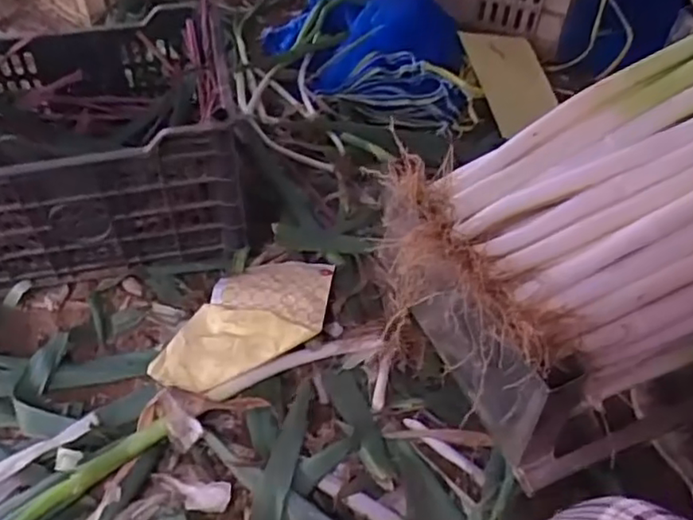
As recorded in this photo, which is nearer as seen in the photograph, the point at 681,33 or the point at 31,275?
the point at 681,33

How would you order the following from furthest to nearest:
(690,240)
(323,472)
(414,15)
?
(414,15)
(323,472)
(690,240)

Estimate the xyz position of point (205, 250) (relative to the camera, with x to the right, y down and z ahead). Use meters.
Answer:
(-0.216, -0.015, 0.955)

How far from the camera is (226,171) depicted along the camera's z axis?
2.782ft

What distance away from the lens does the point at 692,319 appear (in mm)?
578

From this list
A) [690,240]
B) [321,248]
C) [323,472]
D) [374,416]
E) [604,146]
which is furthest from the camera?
[321,248]

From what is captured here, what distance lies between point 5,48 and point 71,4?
1.878 feet

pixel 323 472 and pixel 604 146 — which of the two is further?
pixel 323 472

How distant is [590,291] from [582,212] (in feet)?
0.26

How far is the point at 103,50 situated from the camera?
997 millimetres

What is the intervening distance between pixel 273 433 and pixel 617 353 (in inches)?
16.32

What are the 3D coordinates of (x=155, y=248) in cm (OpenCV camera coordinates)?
(-28.5, -1.8, 92.9)

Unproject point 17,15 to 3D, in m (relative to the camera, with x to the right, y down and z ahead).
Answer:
(-0.797, -0.591, 1.477)

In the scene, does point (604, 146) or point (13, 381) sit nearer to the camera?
point (604, 146)

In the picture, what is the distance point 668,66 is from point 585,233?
235 millimetres

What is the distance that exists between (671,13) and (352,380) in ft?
3.82

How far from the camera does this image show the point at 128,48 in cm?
101.1

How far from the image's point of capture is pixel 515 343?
0.53 metres

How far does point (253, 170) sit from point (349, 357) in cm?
37.7

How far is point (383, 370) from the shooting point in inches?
33.77

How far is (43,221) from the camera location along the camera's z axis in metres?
0.84

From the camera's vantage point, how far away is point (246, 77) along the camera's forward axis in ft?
4.21

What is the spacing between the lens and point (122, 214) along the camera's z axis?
869mm
